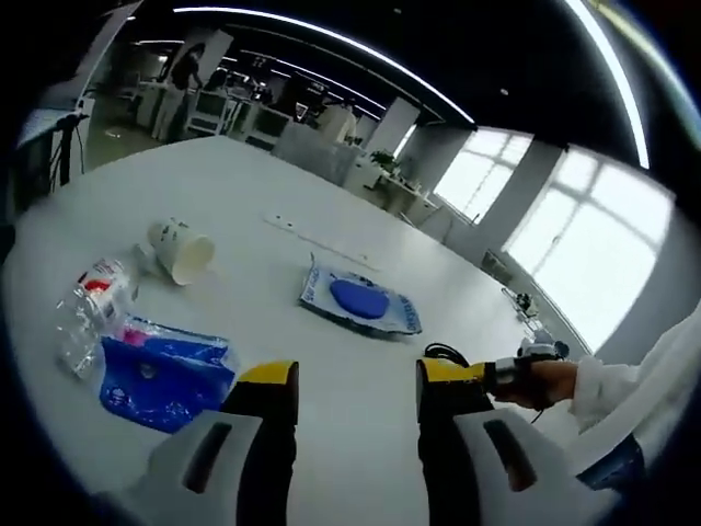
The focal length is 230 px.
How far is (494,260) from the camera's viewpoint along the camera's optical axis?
2013 millimetres

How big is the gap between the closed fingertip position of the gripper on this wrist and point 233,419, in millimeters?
79

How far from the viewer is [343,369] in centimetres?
26.9

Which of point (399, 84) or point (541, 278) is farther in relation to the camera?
point (399, 84)

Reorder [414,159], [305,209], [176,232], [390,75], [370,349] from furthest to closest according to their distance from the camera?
[414,159] > [390,75] > [305,209] > [370,349] > [176,232]

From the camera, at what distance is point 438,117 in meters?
4.728

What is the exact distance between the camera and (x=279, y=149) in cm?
104.8

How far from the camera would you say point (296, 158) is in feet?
3.568

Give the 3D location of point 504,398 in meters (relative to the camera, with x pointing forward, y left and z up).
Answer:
(0.281, -0.247, -0.234)

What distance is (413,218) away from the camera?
337.1 centimetres

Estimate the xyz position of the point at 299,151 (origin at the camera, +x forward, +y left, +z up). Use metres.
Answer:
(1.082, 0.306, 0.563)

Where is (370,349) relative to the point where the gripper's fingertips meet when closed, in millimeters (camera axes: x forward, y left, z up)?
(201, -21, -81)

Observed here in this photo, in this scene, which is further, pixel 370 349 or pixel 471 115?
pixel 471 115

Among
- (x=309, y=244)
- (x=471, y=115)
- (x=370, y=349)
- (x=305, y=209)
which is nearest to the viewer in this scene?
(x=370, y=349)

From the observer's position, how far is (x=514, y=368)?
28.4 cm

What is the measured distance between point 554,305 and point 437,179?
3528mm

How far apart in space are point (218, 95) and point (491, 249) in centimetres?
377.1

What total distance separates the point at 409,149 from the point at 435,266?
6.117 meters

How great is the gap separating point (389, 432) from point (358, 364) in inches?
4.05

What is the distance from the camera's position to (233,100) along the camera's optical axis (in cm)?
236.2

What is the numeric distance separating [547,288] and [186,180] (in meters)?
2.759

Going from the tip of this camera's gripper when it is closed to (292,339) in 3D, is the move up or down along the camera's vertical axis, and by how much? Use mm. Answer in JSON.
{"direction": "down", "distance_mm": 47}

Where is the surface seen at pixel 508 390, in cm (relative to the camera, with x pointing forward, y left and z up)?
(27.7, -24.9, -21.6)

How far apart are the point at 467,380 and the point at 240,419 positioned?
0.091 metres

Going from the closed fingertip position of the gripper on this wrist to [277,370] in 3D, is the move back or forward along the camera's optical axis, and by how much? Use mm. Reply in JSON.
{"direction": "back", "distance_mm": 31}

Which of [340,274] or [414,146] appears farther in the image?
[414,146]

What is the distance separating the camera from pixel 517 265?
2185 millimetres
